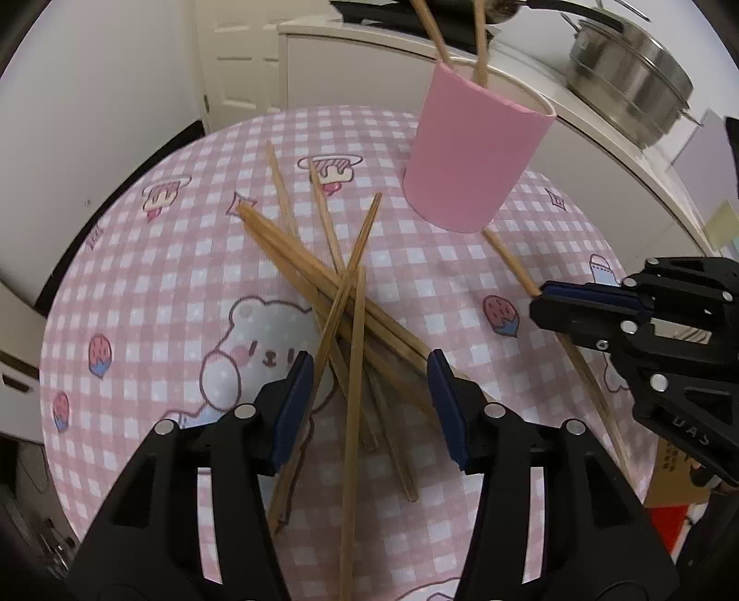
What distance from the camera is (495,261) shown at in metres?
0.195

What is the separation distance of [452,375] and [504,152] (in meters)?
0.123

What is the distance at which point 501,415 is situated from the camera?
7.2cm

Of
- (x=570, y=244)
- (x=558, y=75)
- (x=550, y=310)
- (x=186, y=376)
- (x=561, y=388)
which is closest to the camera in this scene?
(x=550, y=310)

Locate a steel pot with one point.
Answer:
[633,83]

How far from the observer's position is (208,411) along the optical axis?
12.3 cm

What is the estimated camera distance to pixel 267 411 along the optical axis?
78mm

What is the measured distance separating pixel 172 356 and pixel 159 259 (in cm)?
7.4

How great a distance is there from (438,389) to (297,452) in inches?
3.15

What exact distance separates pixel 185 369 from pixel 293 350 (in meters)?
0.066

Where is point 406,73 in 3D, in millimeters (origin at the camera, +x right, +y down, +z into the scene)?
(52, -317, 340)

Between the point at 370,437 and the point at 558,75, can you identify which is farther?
the point at 558,75

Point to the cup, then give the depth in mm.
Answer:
(470, 156), 147 mm

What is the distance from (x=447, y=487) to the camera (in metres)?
0.120

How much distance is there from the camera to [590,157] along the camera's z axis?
0.990ft

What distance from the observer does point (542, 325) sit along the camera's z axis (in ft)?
0.370

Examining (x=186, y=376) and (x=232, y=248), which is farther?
(x=232, y=248)

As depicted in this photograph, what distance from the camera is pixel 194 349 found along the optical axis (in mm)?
138

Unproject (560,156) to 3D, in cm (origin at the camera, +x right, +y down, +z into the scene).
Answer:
(28.6, -19.5, 33.3)
